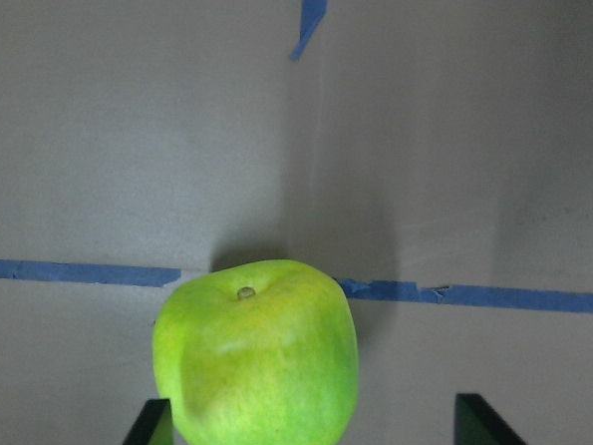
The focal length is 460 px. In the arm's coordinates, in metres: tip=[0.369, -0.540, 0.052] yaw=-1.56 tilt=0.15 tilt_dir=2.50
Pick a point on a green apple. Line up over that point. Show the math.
Green apple: pixel (255, 351)
Spot straight below the gripper: (310, 406)
Error right in the picture ≈ -0.018 m
Error up in the picture ≈ 0.022 m
Picture right, in the arm's axes = (cos(yaw), sin(yaw)) = (cos(-1.56), sin(-1.56)) = (0.011, -1.000)
Picture up, in the arm's axes = (-sin(yaw), cos(yaw)) = (1.000, 0.011)
Move = error right × picture right + error up × picture up = -0.018 × (0.011, -1.000) + 0.022 × (1.000, 0.011) = (0.022, 0.018) m
Goal = tip + move = (0.369, -0.540) + (0.022, 0.018) = (0.391, -0.522) m
Distance to move = √(0.022² + 0.018²) = 0.028 m
Lined up to begin with (within 0.02 m)? 0.028 ≥ 0.02, so no
